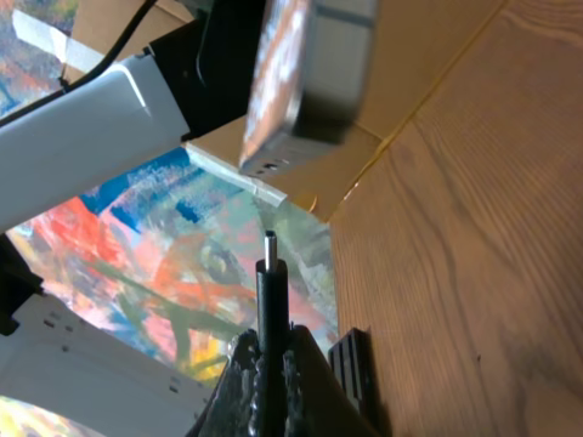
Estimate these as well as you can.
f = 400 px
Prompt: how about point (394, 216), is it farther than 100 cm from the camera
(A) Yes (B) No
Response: (B)

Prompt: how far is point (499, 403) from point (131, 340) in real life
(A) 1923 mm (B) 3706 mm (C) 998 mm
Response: (C)

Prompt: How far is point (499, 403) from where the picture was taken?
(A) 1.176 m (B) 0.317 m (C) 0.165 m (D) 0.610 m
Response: (B)

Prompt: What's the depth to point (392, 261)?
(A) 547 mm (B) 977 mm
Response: (A)

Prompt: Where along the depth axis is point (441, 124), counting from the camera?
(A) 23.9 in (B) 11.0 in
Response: (A)

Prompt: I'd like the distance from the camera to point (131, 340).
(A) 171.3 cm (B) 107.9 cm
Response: (B)

